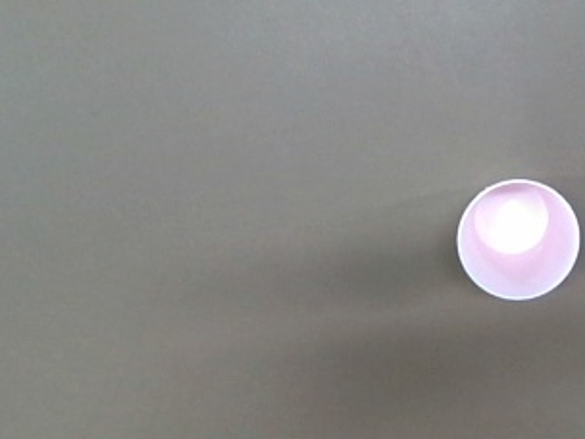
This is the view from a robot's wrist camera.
> Which has more distance from the camera: the spot at pixel [208, 434] or the spot at pixel [468, 52]?
spot at pixel [208, 434]
> Would the spot at pixel [10, 91] be more than 28 centimetres from the camera in this shot? Reply YES or NO.
YES
> quick q: the spot at pixel [416, 145] under 70 centimetres from the cam? Reply YES or NO.
YES
> Is the spot at pixel [285, 160] less than 39 centimetres from the camera? Reply YES or NO.
NO
> Tell me how far into the scene the spot at pixel [152, 180] sits, measured from the camera. Use centimetres. Number only.
58.0
